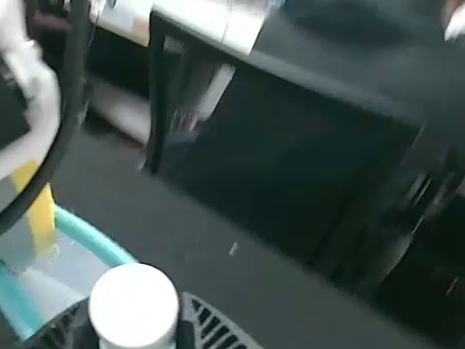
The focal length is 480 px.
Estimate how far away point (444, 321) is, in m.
1.239
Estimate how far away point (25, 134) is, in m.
0.118
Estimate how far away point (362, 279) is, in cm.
88.4
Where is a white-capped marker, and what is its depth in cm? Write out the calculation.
Pixel: (134, 303)
Opposite edges: (93, 327), (176, 327)
Span in pixels = 176 - 93 = 83 px
Real span ~ 2.0 cm
Depth = focal length * real span / span in pixels = 480 * 2.0 / 83 = 11.6 cm
